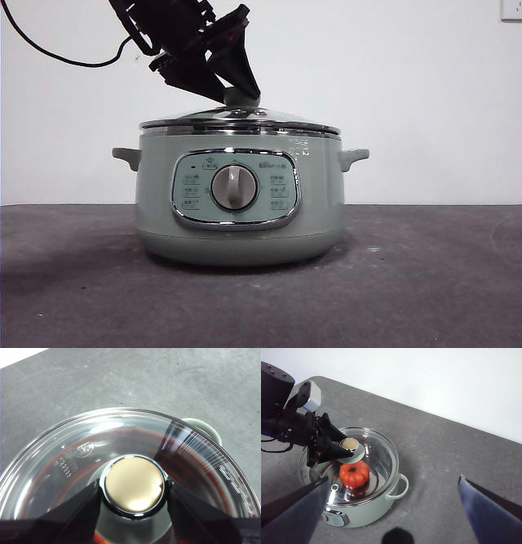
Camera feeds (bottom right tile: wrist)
Viewed through the wrist-mounted camera, the pot at (366, 511) is displaced vertically from the gripper's boresight by 21.8 centimetres down.
The horizontal offset in the image from the tool tip to the pot at (366, 511) is 6.2 centimetres to the left.
The horizontal offset in the image from the tool tip to the lid at (379, 453) is 4.4 centimetres to the left.
The orange-red pumpkin at (354, 473) sits 35.5 centimetres from the gripper's fingertips.
For the fingertips to be even with the pot at (366, 511), the arm must advance 21.9 centimetres.
